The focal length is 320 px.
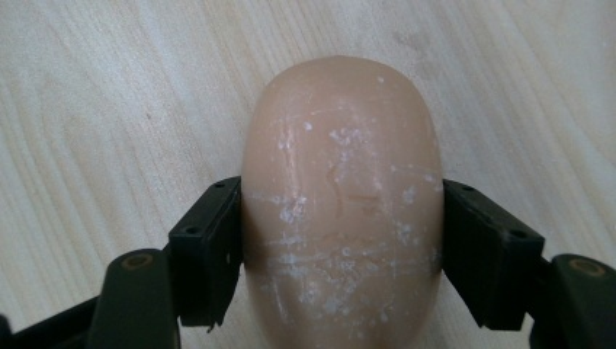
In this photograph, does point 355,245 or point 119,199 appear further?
point 119,199

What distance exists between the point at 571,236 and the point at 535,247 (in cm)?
6.8

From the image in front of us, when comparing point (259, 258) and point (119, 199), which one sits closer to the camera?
point (259, 258)

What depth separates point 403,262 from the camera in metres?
0.071

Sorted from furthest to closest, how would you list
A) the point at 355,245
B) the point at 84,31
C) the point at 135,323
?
the point at 84,31, the point at 355,245, the point at 135,323

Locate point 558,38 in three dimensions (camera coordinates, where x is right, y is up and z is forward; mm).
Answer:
(86, 47, 108)

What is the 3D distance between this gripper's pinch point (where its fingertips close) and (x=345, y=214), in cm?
4.3

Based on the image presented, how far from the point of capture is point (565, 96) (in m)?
0.109

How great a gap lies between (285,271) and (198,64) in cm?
7.4

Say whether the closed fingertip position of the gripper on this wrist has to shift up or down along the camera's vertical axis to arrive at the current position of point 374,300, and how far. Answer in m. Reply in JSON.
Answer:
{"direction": "down", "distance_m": 0.021}

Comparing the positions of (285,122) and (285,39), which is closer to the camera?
(285,122)

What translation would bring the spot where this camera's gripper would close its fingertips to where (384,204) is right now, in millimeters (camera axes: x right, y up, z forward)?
(8, 0, -42)

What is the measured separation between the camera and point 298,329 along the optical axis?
2.79 inches

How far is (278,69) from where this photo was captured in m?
0.106

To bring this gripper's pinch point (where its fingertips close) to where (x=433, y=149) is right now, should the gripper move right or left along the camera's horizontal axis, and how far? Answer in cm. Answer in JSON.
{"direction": "right", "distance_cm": 2.3}

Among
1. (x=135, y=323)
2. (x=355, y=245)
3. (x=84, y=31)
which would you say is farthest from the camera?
(x=84, y=31)

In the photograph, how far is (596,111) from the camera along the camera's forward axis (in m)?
0.109

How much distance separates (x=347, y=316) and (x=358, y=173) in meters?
0.031

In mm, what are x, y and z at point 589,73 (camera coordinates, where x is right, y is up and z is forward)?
(97, 35, 109)

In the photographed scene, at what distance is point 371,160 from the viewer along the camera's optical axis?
0.071m

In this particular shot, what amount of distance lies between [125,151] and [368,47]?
89 millimetres

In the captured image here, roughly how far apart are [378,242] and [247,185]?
0.112 feet

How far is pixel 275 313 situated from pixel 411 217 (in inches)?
1.53

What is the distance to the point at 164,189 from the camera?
0.348 ft

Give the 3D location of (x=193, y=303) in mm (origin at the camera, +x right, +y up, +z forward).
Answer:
(-24, -28, 67)

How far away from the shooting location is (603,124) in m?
0.109

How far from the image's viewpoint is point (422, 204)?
0.074 metres
